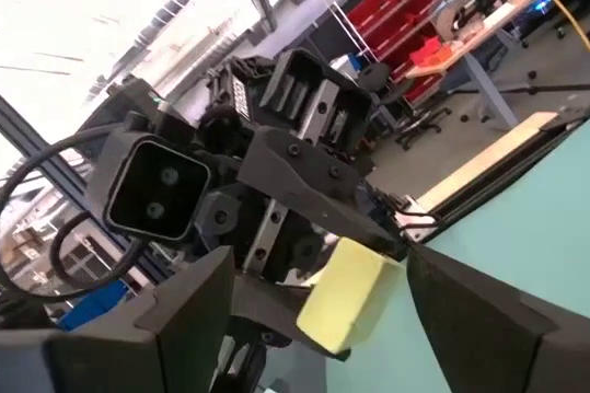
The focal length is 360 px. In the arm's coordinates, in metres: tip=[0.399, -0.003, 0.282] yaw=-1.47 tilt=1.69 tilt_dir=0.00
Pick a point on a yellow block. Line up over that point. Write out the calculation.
Yellow block: pixel (348, 293)
Where the gripper would land: (347, 292)
Error right in the picture ≈ 0.000 m
Error up in the picture ≈ 0.000 m
Picture right, in the arm's axes = (cos(yaw), sin(yaw)) = (cos(-1.47), sin(-1.47)) = (0.101, -0.995)
Picture up, in the arm's axes = (-sin(yaw), cos(yaw)) = (0.995, 0.101)
Move = error right × picture right + error up × picture up = 0.000 × (0.101, -0.995) + 0.000 × (0.995, 0.101) = (0.000, 0.000) m
New position = tip + move = (0.399, -0.003) + (0.000, 0.000) = (0.399, -0.003) m
Length of the move = √(0.000² + 0.000²) = 0.000 m
Lined up to begin with (within 0.02 m)? 0.000 < 0.02, so yes
